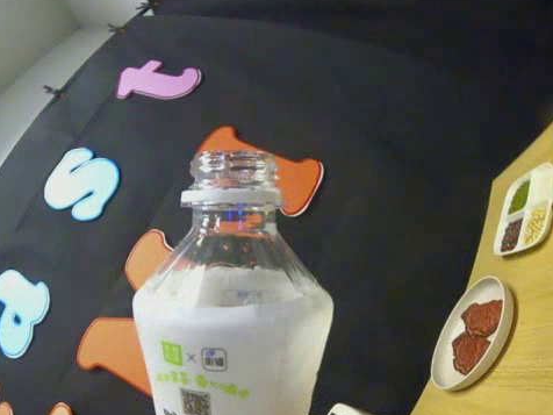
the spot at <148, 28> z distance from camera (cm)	137
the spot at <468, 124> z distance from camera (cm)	91
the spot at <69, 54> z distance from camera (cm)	166
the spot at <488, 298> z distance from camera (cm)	54
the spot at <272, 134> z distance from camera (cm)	93
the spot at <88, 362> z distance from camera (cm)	65
